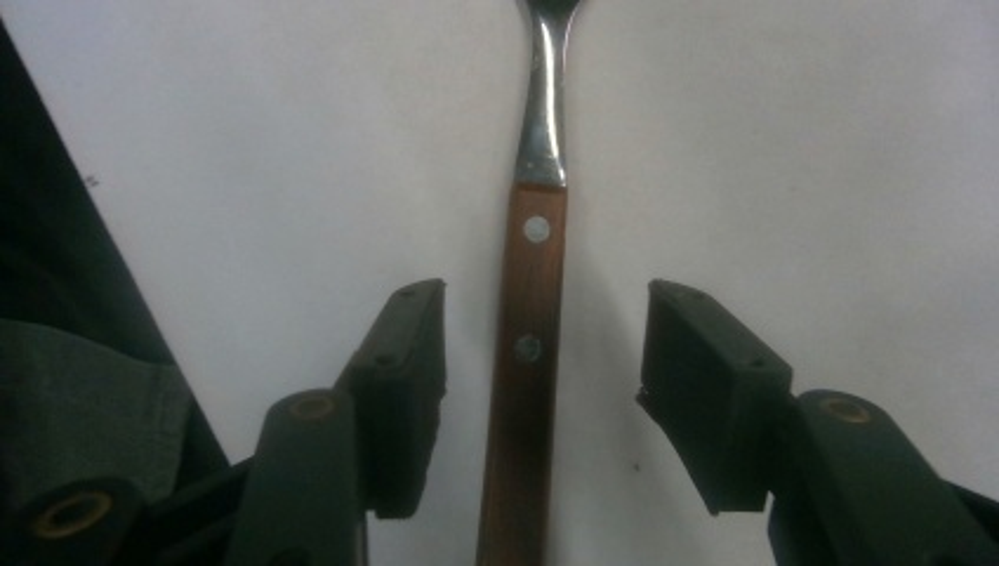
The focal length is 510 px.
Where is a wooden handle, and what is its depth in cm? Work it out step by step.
Pixel: (521, 411)
Edges: (495, 373), (553, 378)
Apparent size = sqrt((553 - 495)^2 + (378 - 373)^2) = 58 px
True size ≈ 1.4 cm
Depth = focal length * true size / apparent size = 510 * 1.4 / 58 = 12.3 cm
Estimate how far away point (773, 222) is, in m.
0.124
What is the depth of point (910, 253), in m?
0.124
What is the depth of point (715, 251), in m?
0.125
